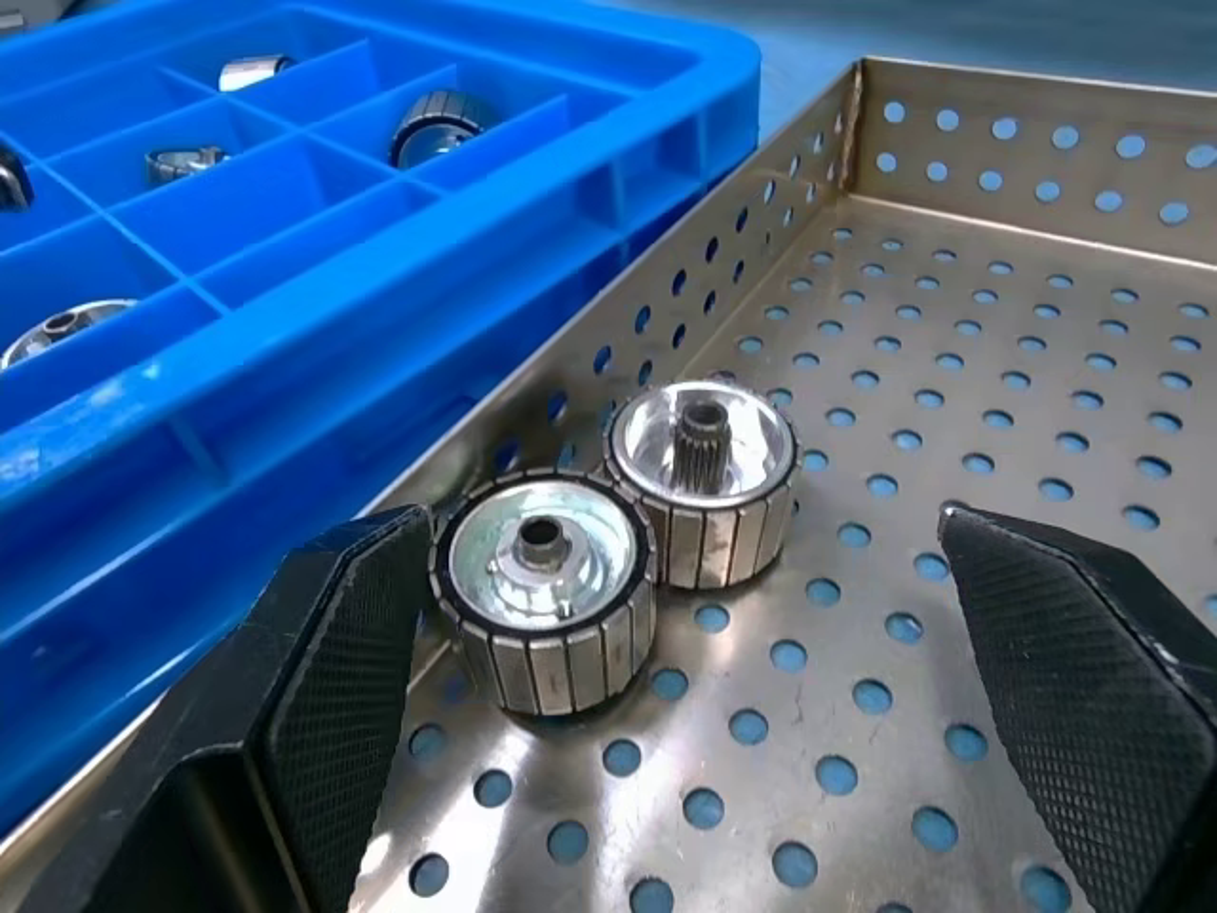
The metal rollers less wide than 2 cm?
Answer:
No
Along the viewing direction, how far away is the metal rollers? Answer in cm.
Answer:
11.9 cm, roughly.
